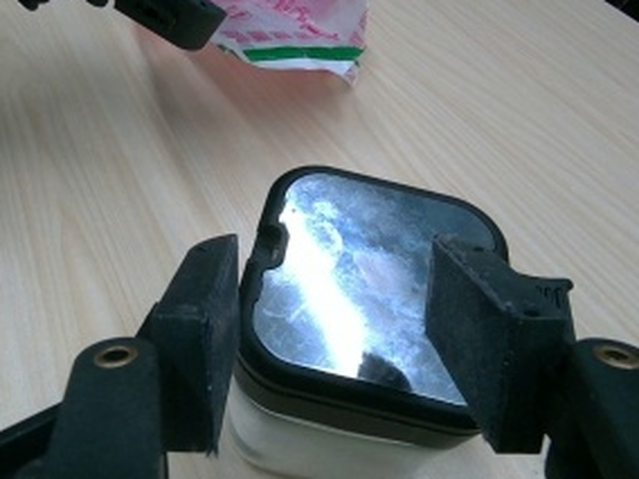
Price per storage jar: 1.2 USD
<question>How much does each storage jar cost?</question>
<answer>Each storage jar costs 1.2 USD.</answer>
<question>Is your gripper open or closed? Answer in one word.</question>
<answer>Open</answer>
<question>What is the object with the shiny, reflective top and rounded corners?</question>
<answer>It looks like a container with a black-rimmed lid.</answer>
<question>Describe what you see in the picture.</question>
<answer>Two black gripper fingers are positioned around a container with a shiny, black-edged lid on a light wood-grain surface, with a pink and white plastic wrapper behind it.</answer>
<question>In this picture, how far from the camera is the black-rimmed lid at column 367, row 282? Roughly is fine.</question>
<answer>14 cm</answer>
